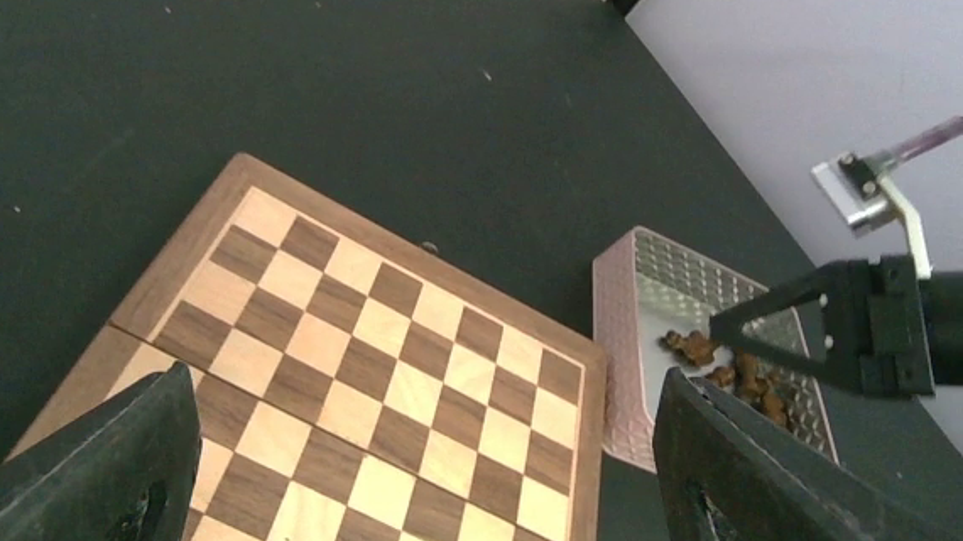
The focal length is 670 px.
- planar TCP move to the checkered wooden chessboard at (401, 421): left: 2cm, then down: 20cm
